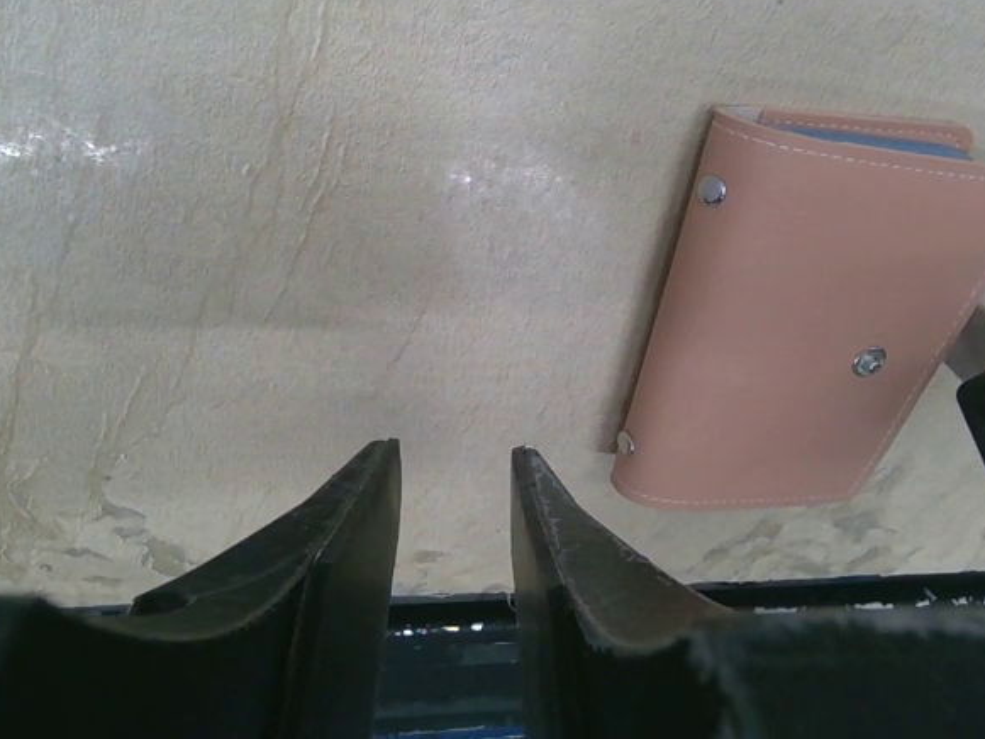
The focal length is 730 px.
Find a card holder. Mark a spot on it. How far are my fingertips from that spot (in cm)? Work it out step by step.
Where the fingertips would meet: pixel (453, 458), depth ~ 14.8 cm
Card holder: pixel (848, 238), depth ~ 16.4 cm
Forward = object depth - fingertip depth = 16.4 - 14.8 = 1.6 cm
Right of the fingertips ~ 8.9 cm
Down from the fingertips ~ -4.7 cm
Total distance = sqrt(forward**2 + right**2 + down**2) = sqrt(1.6**2 + 8.9**2 + (-4.7)**2) = 10.2 cm
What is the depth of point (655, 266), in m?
0.18
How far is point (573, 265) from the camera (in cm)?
17.7
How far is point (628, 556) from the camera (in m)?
0.09
